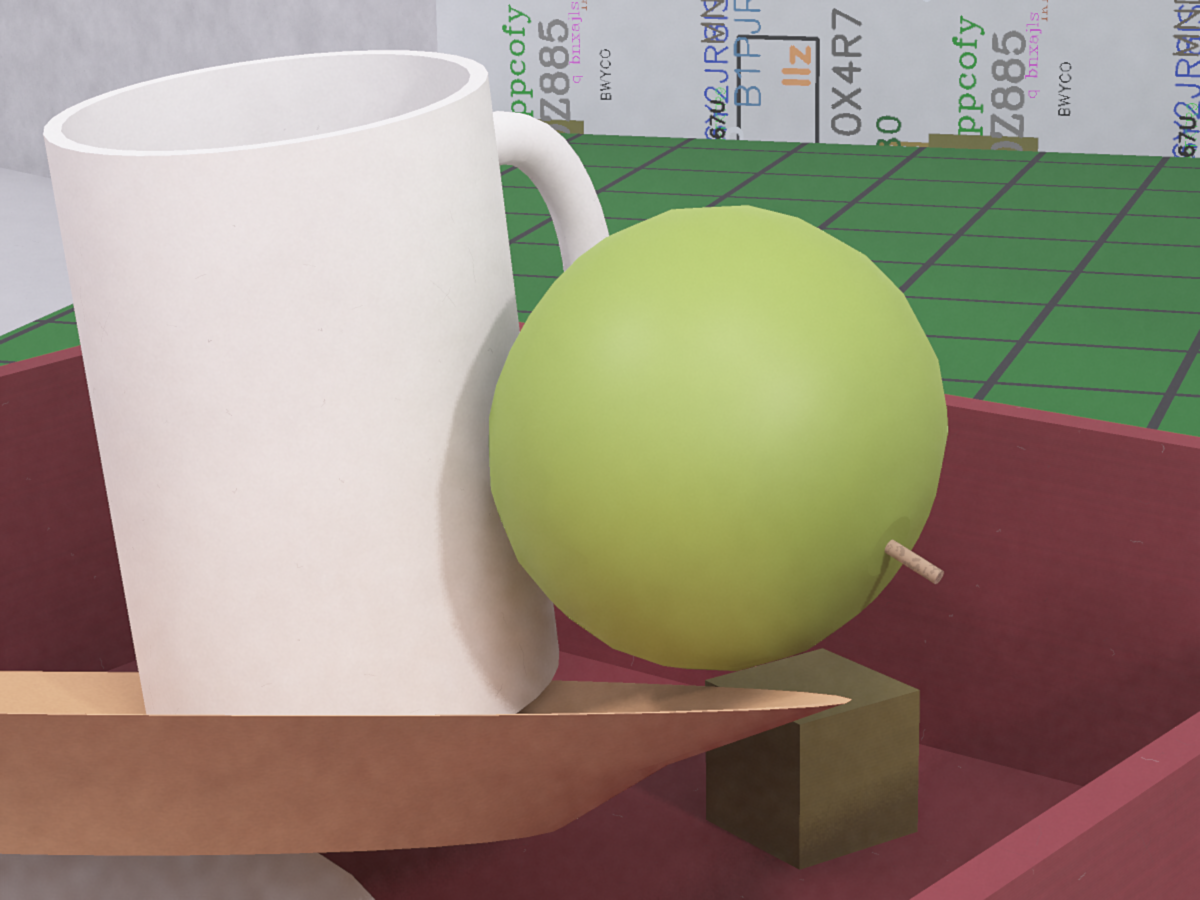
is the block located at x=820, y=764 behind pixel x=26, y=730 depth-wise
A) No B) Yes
B
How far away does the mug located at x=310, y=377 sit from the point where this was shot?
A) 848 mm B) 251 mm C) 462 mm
C
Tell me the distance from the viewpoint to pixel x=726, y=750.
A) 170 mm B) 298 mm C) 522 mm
C
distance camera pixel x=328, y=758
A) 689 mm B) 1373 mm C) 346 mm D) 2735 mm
C
